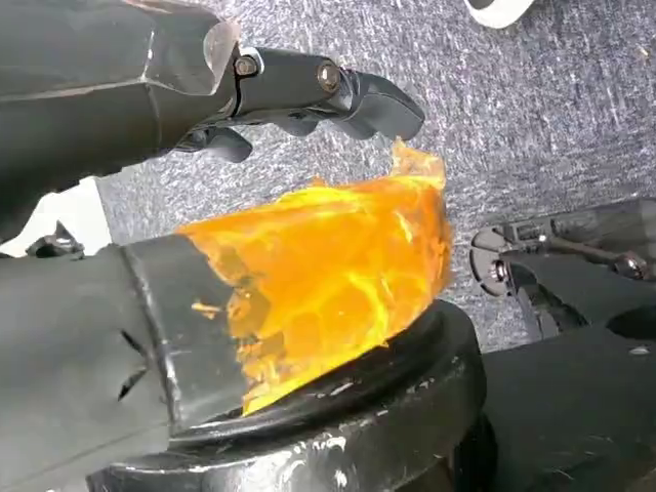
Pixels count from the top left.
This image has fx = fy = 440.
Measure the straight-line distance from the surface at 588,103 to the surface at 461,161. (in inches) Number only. 2.4
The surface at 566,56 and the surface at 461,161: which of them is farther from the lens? surface at 461,161
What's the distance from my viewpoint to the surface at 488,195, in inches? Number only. 9.1
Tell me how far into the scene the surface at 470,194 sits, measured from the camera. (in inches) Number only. 9.3
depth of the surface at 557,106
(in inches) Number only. 7.9
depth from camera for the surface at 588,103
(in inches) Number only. 7.6
